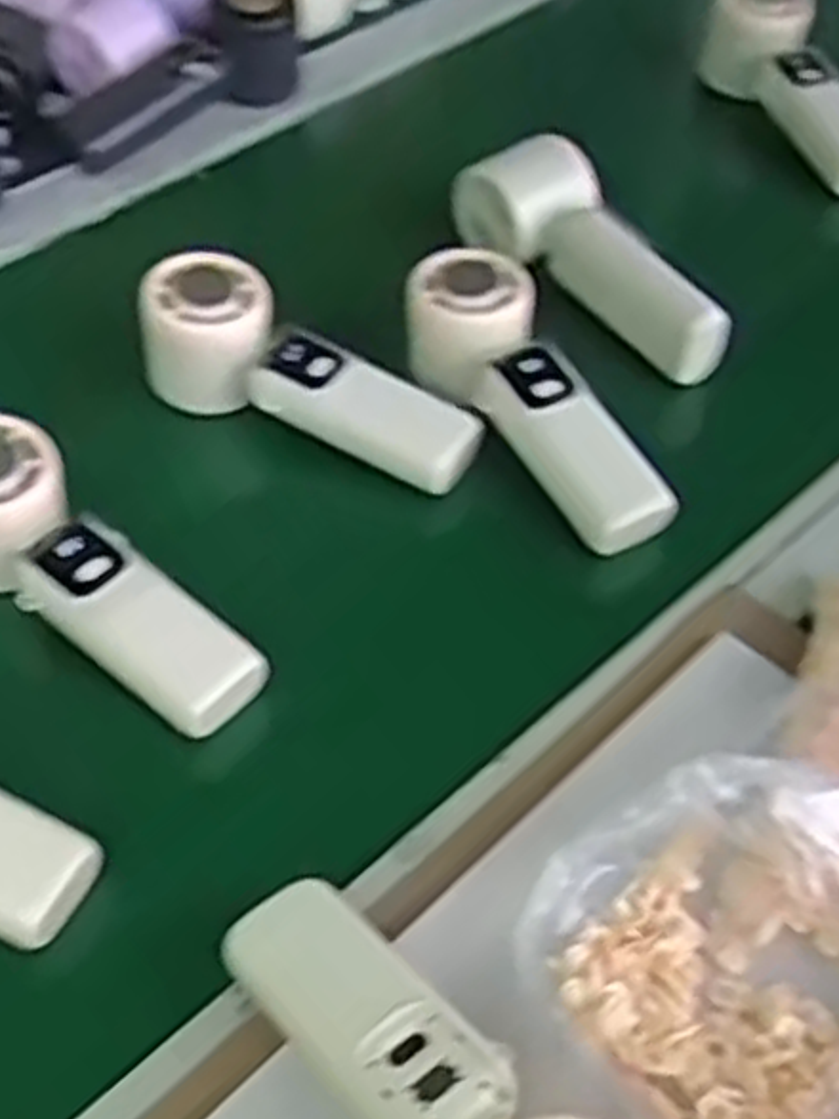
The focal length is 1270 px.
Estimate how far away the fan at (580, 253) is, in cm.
64.7
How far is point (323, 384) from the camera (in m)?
0.569
